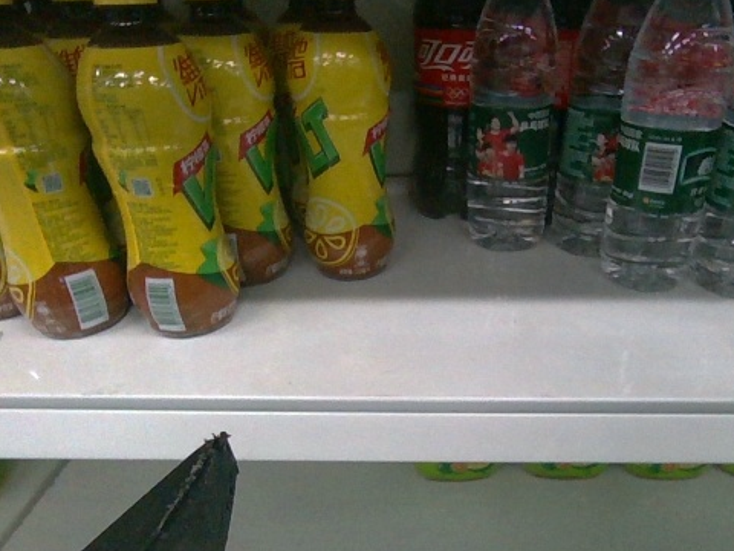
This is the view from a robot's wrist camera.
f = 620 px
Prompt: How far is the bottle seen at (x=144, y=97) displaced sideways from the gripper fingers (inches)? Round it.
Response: Left 6 in.

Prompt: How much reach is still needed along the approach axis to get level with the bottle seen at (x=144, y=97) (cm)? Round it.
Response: 25 cm.

